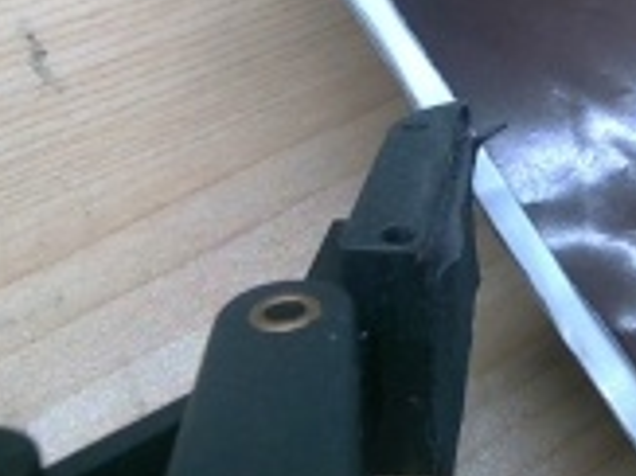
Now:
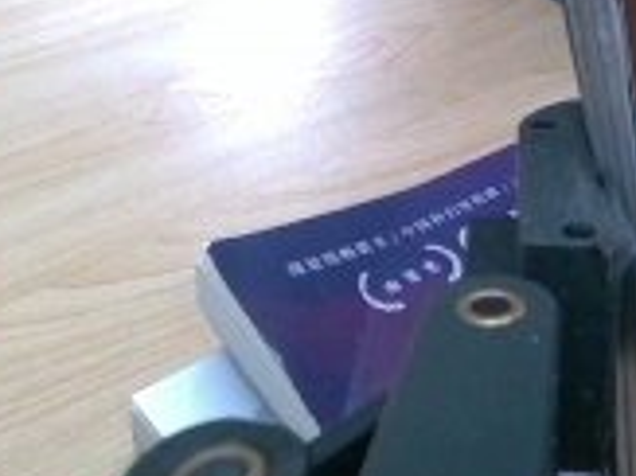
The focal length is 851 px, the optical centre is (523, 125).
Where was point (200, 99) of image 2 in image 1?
out of view
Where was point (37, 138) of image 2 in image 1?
out of view
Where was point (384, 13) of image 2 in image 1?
out of view
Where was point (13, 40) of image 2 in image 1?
out of view
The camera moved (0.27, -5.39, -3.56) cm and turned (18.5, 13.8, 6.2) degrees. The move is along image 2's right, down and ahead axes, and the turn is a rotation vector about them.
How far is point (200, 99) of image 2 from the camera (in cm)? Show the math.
In image 1: out of view, so can't triangulate
Depth: about 30.5 cm
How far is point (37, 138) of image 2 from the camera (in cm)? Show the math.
In image 1: out of view, so can't triangulate
Depth: about 27.3 cm
